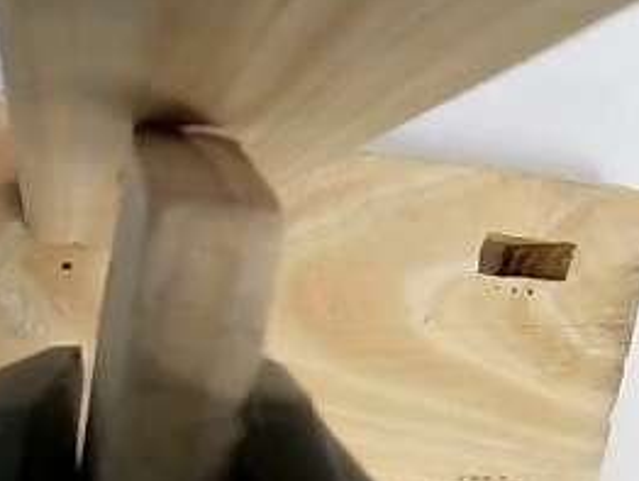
point-to-point distance the spot at pixel (67, 181)–the thin crossbar at (167, 367)	6.2 centimetres
measured depth of the thin crossbar at (167, 367)	6.5 centimetres
how much farther the spot at pixel (518, 379) is than the spot at pixel (45, 411)	13.6 centimetres
